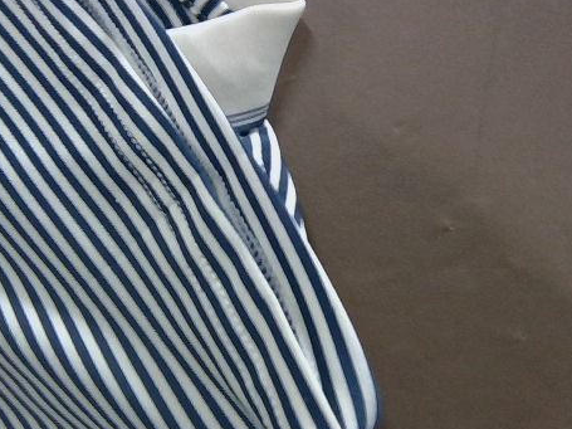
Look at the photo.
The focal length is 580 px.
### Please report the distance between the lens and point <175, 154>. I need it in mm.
It's roughly 178 mm from the lens.

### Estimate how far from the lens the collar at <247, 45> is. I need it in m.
Close to 0.19 m.

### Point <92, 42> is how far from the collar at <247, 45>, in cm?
It's about 5 cm.

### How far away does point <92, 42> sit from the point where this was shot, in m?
Around 0.18 m.

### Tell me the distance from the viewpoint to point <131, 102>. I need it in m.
Point <131, 102> sits about 0.18 m away.

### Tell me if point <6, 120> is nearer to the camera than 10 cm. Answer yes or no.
No.

